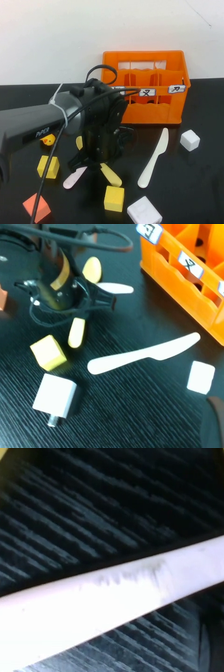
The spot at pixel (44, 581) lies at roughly 12 cm from the camera.
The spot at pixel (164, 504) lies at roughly 11 cm from the camera.
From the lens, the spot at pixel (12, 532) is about 12 cm away.
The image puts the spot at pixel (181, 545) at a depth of 12 cm.
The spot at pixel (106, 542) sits 12 cm from the camera.
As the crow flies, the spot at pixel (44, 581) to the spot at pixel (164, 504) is 4 cm.
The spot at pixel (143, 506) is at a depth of 11 cm.
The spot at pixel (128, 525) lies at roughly 12 cm from the camera.
